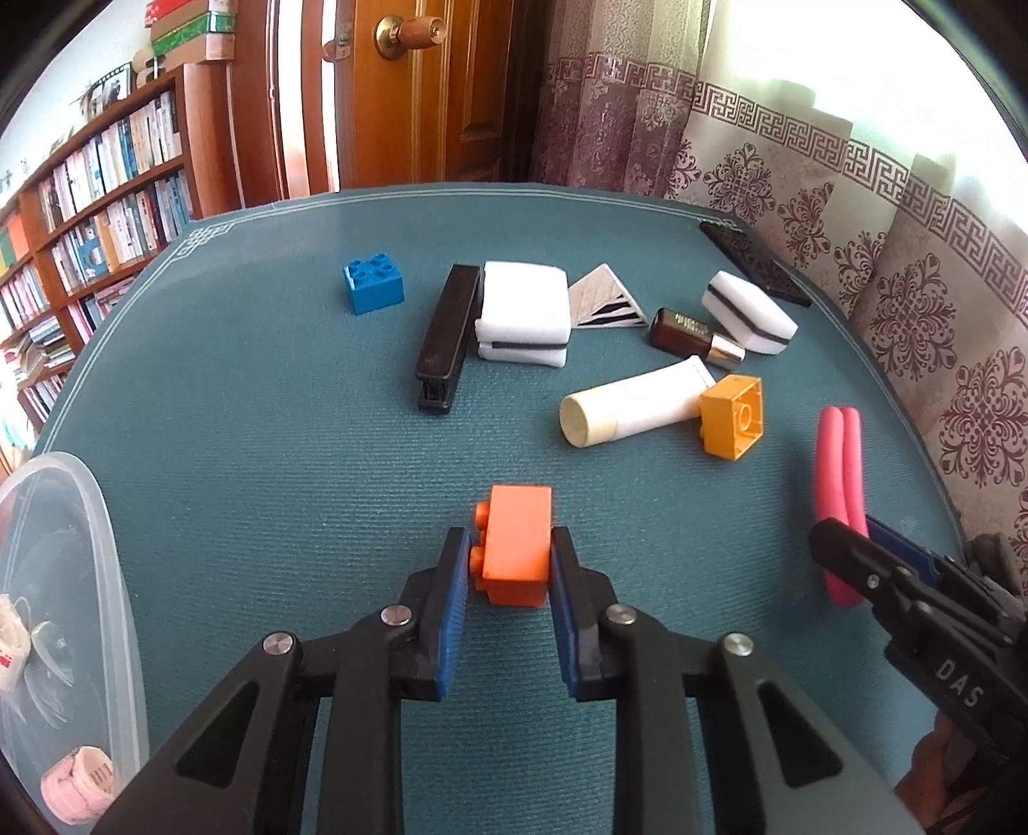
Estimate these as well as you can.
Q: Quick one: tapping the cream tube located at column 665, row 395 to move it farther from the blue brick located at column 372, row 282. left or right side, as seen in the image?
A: left
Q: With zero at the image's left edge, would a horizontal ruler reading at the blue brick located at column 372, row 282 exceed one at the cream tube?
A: no
